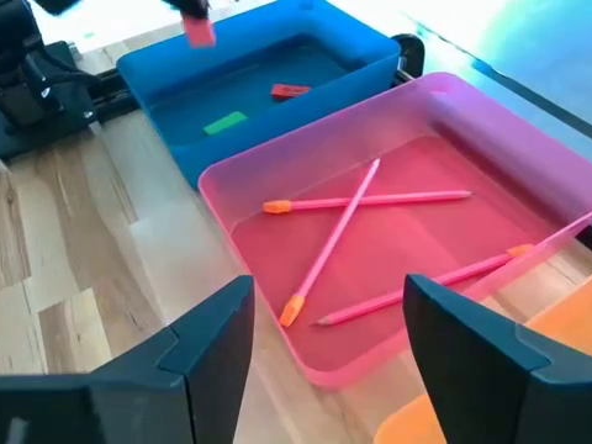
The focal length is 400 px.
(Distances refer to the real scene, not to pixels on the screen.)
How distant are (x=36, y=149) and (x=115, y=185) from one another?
0.127m

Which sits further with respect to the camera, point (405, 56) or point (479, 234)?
point (405, 56)

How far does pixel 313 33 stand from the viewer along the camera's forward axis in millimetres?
525

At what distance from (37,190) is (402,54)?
43.0 centimetres

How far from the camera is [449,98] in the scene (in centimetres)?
37.7

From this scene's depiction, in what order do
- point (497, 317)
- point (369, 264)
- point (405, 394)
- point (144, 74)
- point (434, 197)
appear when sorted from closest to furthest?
1. point (497, 317)
2. point (405, 394)
3. point (369, 264)
4. point (434, 197)
5. point (144, 74)

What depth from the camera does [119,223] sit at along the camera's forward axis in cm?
37.5

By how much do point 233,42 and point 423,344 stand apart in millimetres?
486

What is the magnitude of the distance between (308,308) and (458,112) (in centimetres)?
23.4

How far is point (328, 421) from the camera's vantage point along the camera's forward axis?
259 mm

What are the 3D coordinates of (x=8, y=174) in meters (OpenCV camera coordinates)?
(-0.312, -0.051, 0.429)

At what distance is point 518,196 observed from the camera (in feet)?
1.151

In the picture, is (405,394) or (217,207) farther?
(217,207)

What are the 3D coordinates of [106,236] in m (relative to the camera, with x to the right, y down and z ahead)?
(-0.175, 0.013, 0.367)

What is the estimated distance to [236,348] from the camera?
84mm

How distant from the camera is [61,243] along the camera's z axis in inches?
14.36

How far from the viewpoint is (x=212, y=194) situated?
32.2 cm
